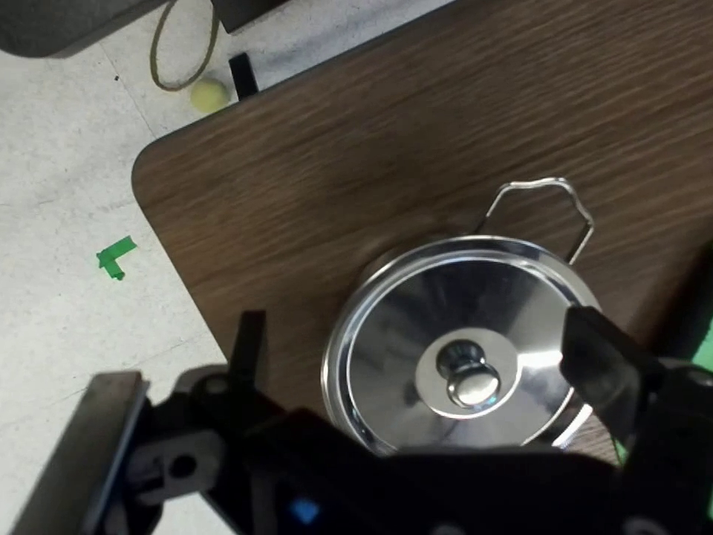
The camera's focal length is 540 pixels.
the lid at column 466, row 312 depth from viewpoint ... 0.183m
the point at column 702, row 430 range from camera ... 0.091m
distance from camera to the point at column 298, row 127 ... 0.202m
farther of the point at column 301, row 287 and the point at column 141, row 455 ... The point at column 301, row 287
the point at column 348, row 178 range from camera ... 0.209m
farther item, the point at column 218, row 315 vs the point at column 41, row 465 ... The point at column 41, row 465
